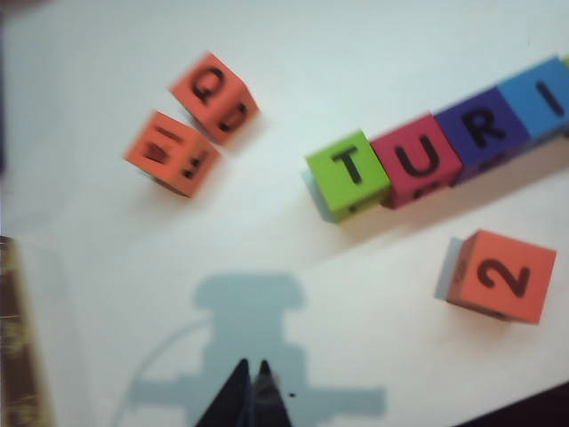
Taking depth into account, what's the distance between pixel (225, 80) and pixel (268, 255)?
About 0.157 metres
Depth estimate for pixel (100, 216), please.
About 0.397 metres
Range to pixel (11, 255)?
About 0.392 metres
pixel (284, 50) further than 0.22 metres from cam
Yes
